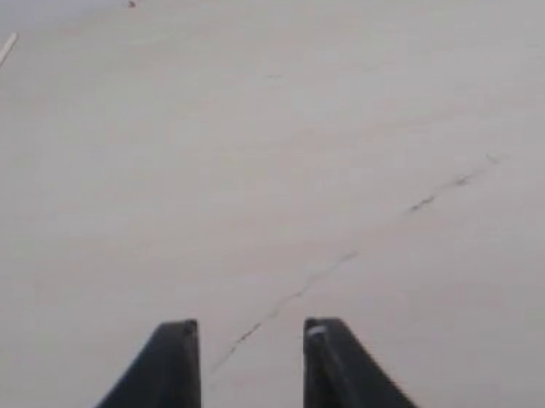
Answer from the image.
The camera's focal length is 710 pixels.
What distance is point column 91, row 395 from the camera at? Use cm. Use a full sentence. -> Point column 91, row 395 sits 33.6 cm from the camera.
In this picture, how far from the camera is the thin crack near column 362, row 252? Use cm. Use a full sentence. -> The thin crack near column 362, row 252 has a depth from the camera of 35.6 cm.
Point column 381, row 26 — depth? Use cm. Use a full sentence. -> Measured from the camera, point column 381, row 26 is 51.6 cm away.
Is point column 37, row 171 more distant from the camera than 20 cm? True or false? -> True
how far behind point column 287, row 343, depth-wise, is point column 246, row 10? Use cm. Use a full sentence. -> Depth-wise, point column 246, row 10 exceeds point column 287, row 343 by 26.9 cm.
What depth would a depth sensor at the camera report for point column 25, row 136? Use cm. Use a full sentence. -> Point column 25, row 136 lies at roughly 53.6 cm from the camera.
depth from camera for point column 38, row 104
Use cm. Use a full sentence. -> Point column 38, row 104 is at a depth of 57.0 cm.
